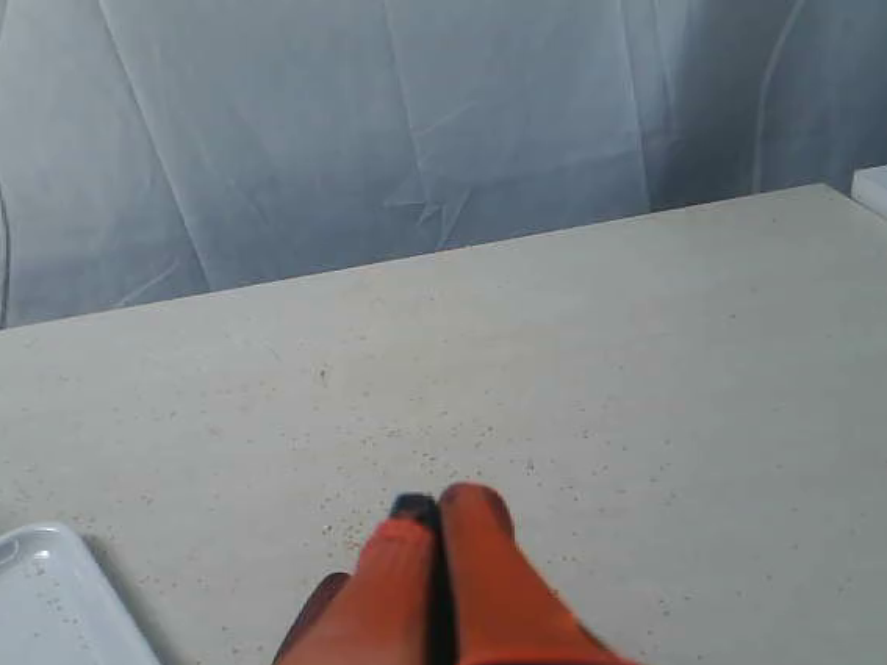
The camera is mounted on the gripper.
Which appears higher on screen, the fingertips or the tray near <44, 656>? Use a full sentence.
The fingertips are higher in the image.

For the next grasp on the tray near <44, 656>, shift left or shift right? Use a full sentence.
To center on the tray near <44, 656>, the arm must translate left.

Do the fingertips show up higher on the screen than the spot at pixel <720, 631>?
Yes.

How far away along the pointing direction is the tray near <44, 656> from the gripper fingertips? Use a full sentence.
The remaining forward travel before the fingers are even with the tray near <44, 656> is 0.189 meters.

